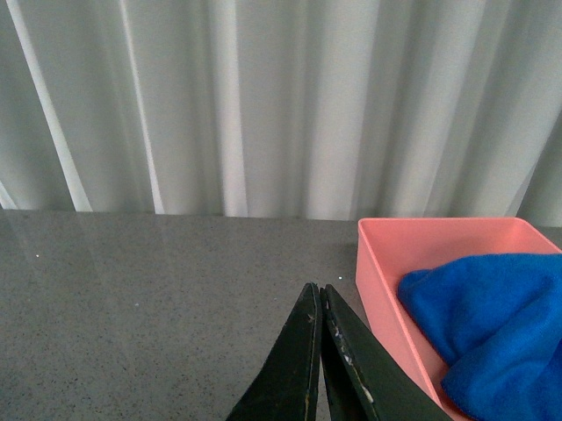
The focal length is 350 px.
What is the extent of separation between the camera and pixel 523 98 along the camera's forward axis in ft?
1.79

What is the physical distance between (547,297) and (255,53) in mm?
476

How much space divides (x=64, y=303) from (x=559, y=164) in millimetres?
838

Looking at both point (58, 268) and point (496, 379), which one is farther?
point (58, 268)

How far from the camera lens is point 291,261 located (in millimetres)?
560

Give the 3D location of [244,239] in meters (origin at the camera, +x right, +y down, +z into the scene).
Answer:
(-0.064, 0.044, 0.611)

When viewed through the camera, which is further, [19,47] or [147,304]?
[19,47]

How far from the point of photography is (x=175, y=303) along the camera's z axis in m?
0.48

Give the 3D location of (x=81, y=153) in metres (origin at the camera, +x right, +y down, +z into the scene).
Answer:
(-0.358, -0.109, 0.621)

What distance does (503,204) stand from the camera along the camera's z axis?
0.64 metres

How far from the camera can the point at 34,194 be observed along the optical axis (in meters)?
0.69

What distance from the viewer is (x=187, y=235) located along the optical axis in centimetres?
62.0

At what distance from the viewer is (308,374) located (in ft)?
0.21

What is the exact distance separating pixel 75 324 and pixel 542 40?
2.483ft

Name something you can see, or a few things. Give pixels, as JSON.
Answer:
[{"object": "salmon-pink bin", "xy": [384, 264]}]

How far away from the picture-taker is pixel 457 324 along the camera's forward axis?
390 millimetres

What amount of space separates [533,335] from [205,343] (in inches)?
13.58

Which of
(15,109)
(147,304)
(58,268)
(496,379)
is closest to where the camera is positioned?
(496,379)
